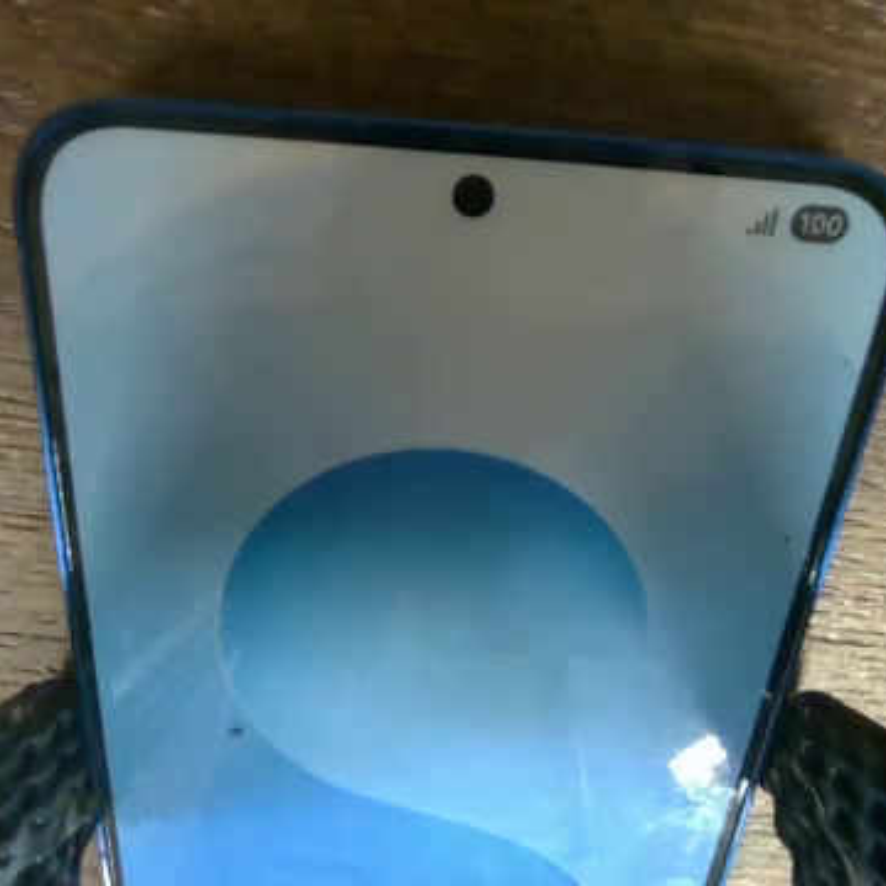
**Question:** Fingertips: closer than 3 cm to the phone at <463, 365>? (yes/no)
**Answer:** No

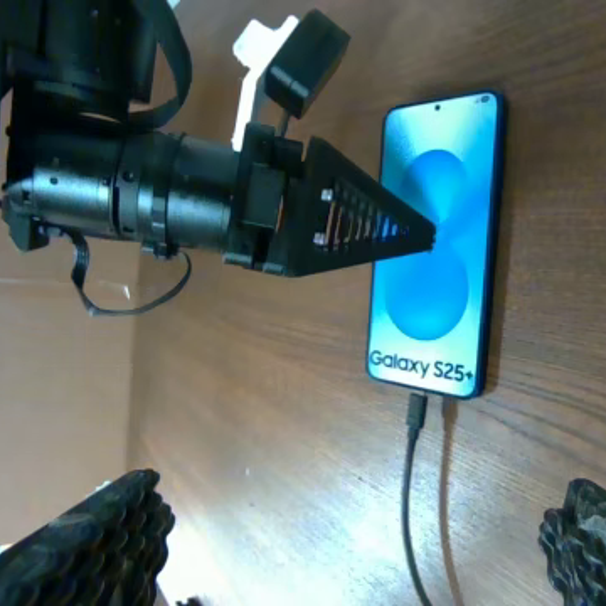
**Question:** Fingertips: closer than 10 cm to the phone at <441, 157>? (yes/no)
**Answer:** No

